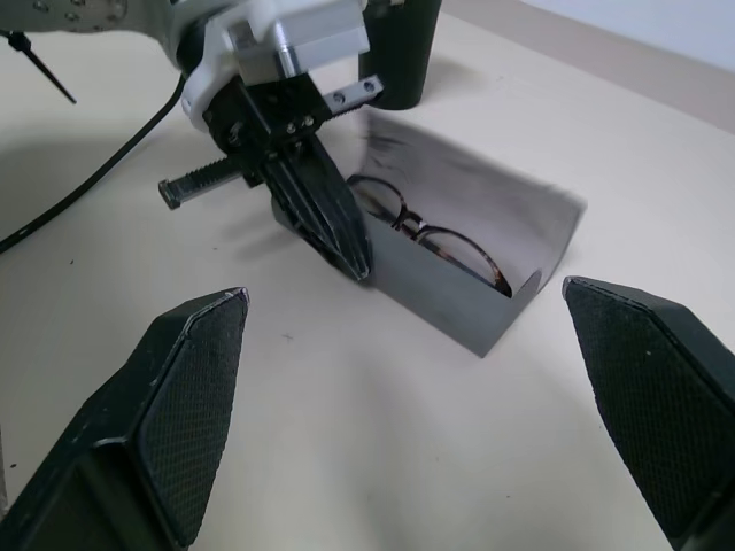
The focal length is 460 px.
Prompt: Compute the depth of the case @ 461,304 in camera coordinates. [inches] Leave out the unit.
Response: 8.7

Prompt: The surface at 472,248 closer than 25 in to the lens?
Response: Yes.

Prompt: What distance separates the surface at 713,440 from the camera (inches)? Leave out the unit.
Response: 2.4

